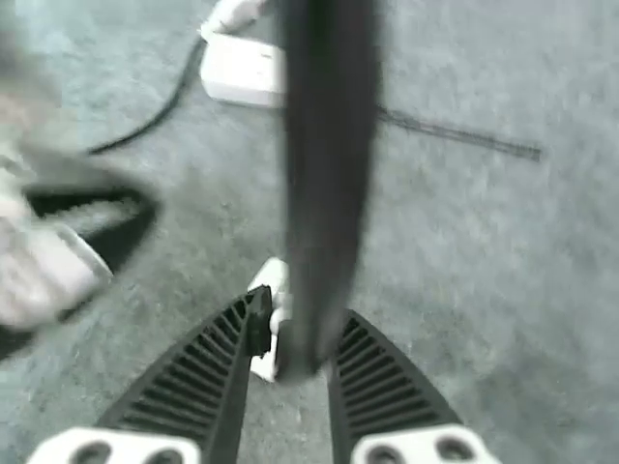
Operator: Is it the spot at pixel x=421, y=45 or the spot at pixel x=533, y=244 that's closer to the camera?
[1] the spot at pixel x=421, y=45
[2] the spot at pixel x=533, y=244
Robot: [2] the spot at pixel x=533, y=244
